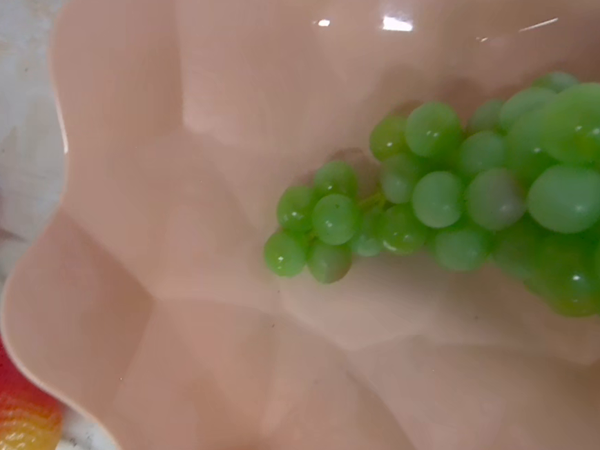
- Need the farther of the surface at [534, 29] and the surface at [516, 109] from the camera.
= surface at [534, 29]
- Kindly provide the distance between the surface at [43, 411] and the surface at [74, 201]. Report lengths in inches.
= 3.3
- Can you tell how far the surface at [378, 276] is from the camera (inches)?
= 8.4
- Measure the surface at [378, 276] to the surface at [553, 201], straight line. Report lengths in inches.
= 3.5
- Not the pixel distance, the real one: how far is the surface at [534, 29] from the surface at [513, 330] (inches)?
= 4.4
- Of the two, the surface at [43, 411] and the surface at [513, 330], which is closest to the camera?
= surface at [43, 411]
- Depth of the surface at [74, 201] from the viewer (inches)?
= 6.4
